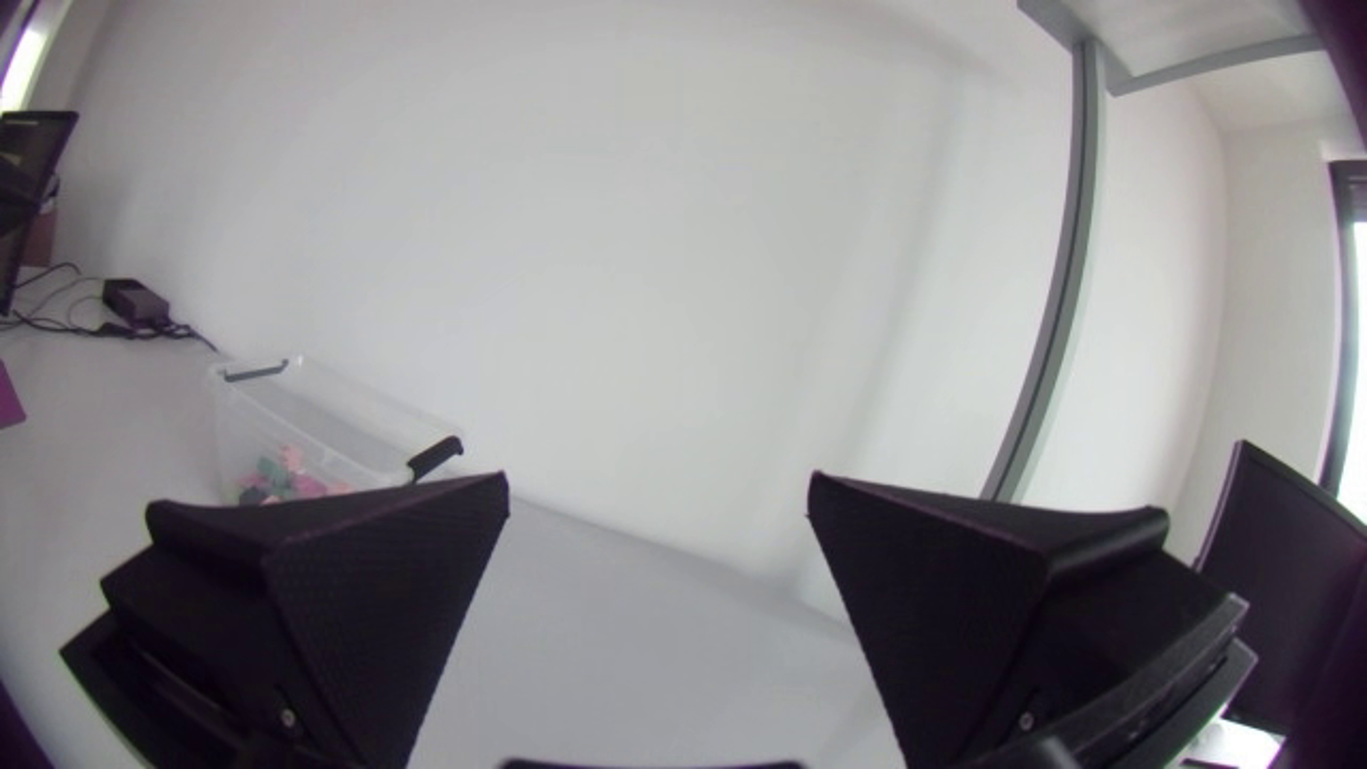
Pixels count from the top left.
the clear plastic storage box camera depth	472mm.
